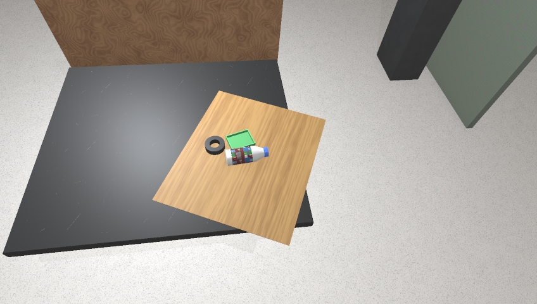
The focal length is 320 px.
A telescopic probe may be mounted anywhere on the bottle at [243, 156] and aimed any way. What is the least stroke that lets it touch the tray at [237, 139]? approximately 1 cm
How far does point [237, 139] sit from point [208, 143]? approximately 10 cm
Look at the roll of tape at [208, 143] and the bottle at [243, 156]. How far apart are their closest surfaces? approximately 2 cm
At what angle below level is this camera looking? approximately 54°
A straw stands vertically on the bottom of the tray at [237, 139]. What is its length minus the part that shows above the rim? approximately 1 cm
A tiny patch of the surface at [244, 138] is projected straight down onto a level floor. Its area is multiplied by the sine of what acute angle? approximately 90°
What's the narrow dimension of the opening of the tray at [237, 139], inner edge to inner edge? approximately 6 cm
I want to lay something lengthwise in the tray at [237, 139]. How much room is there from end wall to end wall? approximately 7 cm
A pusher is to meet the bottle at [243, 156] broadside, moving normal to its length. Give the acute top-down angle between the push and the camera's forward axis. approximately 13°
